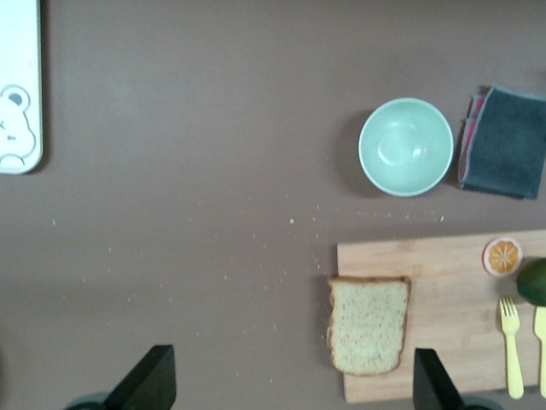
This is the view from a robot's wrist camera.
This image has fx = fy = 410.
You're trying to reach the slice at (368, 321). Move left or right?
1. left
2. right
2
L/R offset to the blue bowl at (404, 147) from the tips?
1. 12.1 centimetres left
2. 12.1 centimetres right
2
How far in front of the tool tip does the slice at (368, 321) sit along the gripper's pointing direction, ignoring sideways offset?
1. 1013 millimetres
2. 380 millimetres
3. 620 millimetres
2
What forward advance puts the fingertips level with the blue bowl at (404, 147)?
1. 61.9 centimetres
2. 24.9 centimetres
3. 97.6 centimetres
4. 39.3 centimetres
4
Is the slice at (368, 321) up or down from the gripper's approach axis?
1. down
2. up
1
